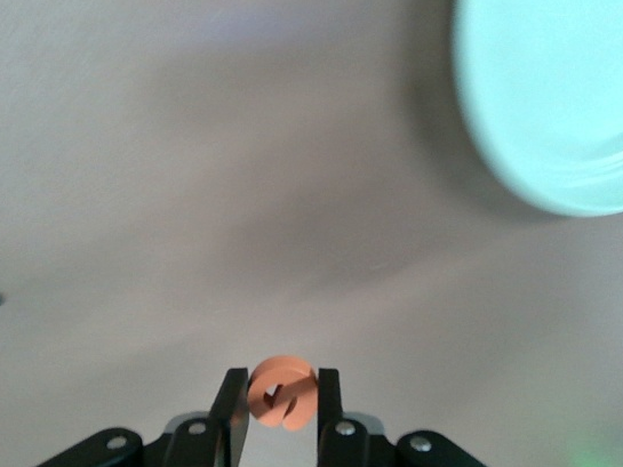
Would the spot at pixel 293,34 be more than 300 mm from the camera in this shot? No.
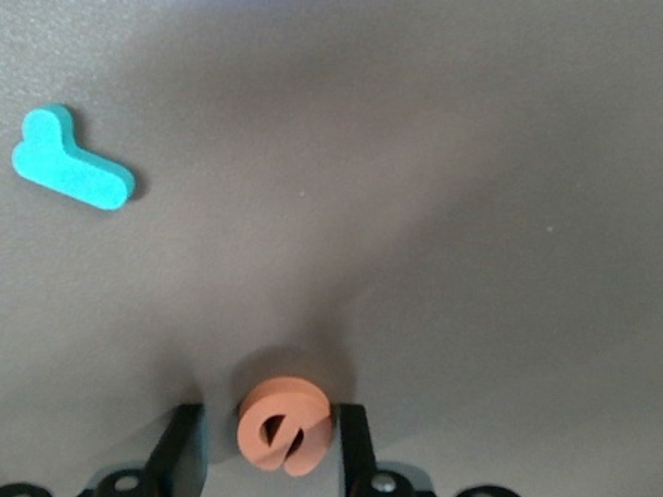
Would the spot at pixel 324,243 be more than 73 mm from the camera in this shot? Yes.
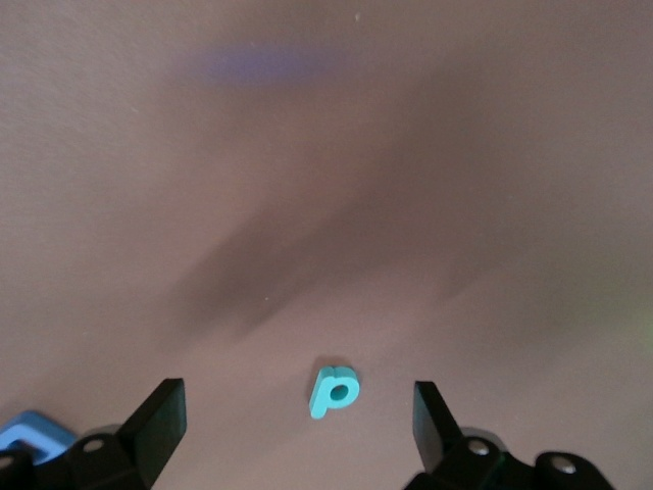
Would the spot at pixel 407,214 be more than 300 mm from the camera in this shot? No.
